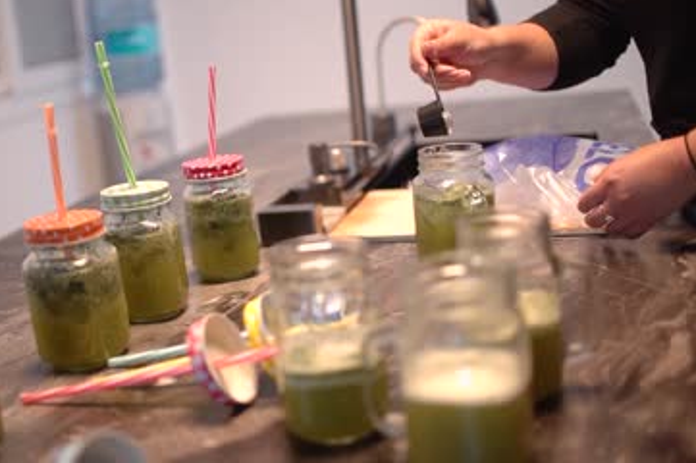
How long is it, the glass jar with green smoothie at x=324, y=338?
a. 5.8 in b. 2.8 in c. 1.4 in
a
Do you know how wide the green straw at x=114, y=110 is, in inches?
0.3 in
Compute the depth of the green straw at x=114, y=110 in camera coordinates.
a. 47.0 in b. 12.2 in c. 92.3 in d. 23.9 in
a
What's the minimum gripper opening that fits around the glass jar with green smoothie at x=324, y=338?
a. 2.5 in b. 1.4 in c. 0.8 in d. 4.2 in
a
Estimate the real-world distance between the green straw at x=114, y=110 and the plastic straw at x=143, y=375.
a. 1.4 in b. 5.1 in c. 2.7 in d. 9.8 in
d
